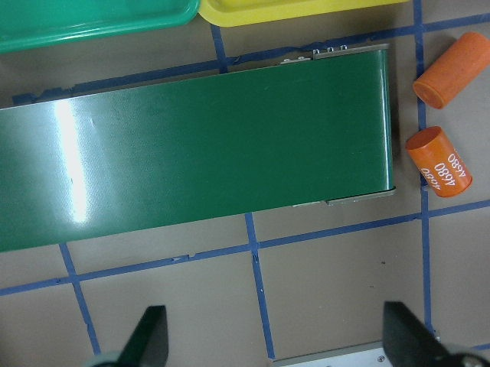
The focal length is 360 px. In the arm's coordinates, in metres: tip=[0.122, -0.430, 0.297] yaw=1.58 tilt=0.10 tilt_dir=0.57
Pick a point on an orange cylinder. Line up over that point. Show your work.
Orange cylinder: pixel (467, 57)
Spot straight below the gripper: (246, 195)
Offset right in the picture ≈ 0.249 m
Offset up in the picture ≈ 0.145 m
Picture right, in the arm's axes = (cos(yaw), sin(yaw)) = (cos(1.58), sin(1.58)) = (-0.009, 1.000)
Picture up, in the arm's axes = (-sin(yaw), cos(yaw)) = (-1.000, -0.009)
Move = offset right * picture right + offset up * picture up = 0.249 * (-0.009, 1.000) + 0.145 * (-1.000, -0.009) = (-0.147, 0.248) m
New position = tip + move = (0.122, -0.430) + (-0.147, 0.248) = (-0.025, -0.182) m
Length of the move = sqrt((-0.147)^2 + 0.248^2) = 0.288 m
Lined up before the move (within 0.02 m)? 0.288 >= 0.02, so no
